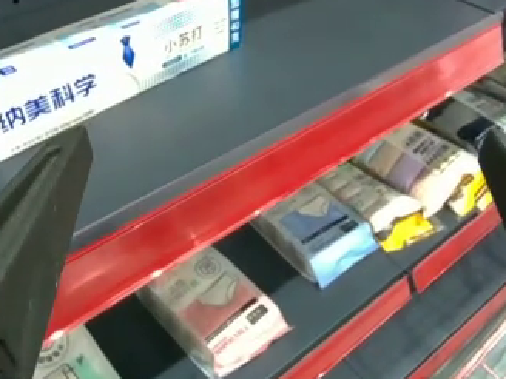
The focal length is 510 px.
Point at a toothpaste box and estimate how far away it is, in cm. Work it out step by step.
Position in the image: (33, 88)
Endpoints: (87, 20), (124, 100)
Apparent span = sqrt((124 - 87)^2 + (100 - 20)^2) = 88 px
Real span ≈ 5.6 cm
Distance = focal length * real span / apparent span = 510 * 5.6 / 88 = 32.5 cm
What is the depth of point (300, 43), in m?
0.404
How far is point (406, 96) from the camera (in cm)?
38.4
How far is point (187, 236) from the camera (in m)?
0.299
